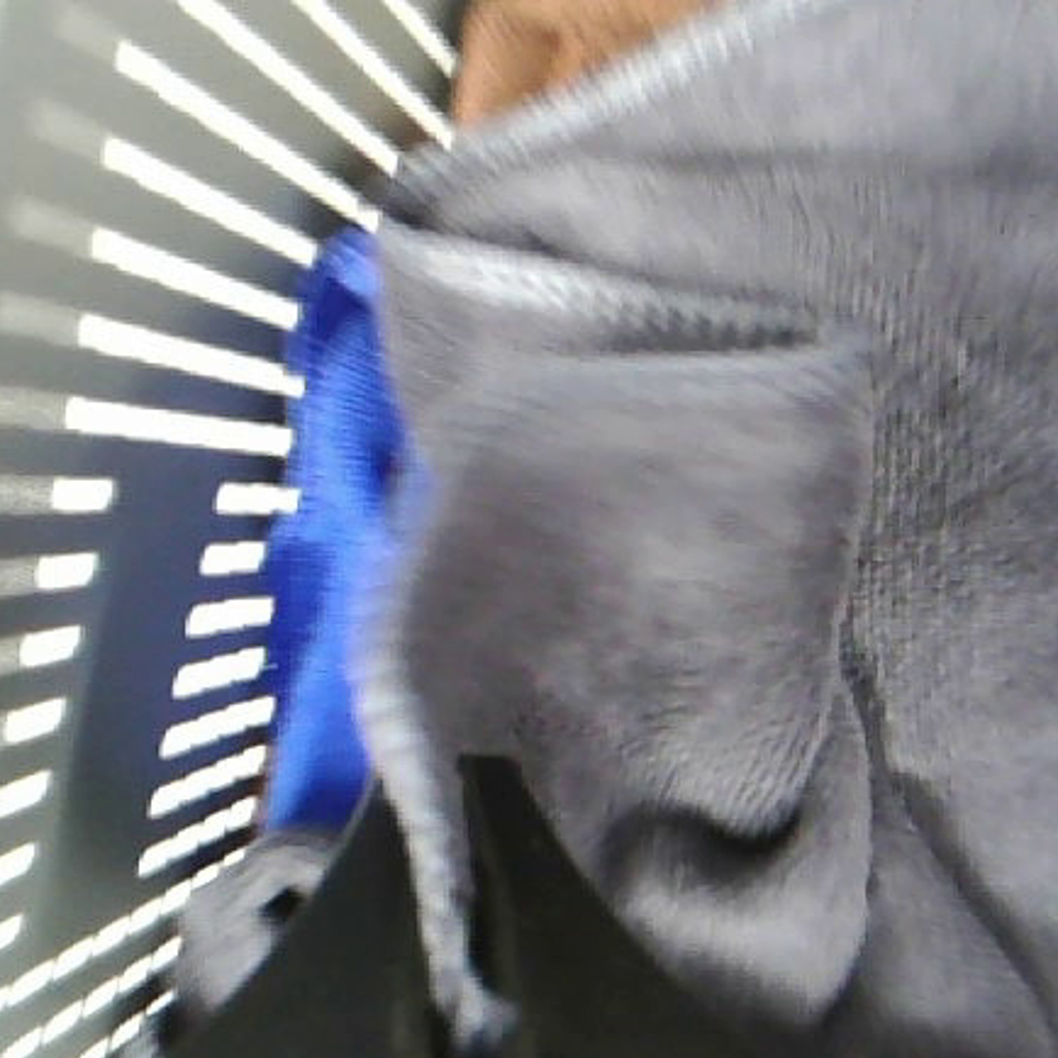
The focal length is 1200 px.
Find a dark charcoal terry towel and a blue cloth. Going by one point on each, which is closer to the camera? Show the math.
Dark charcoal terry towel: pixel (803, 340), depth ≈ 14.9 cm
Blue cloth: pixel (332, 542), depth ≈ 19.6 cm
Compare the depths: 14.9 < 19.6
Closer: dark charcoal terry towel
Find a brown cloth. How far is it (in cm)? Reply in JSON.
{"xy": [522, 47], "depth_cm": 19.3}
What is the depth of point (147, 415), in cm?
15.9
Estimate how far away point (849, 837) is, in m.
0.157
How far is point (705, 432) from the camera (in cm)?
14.9
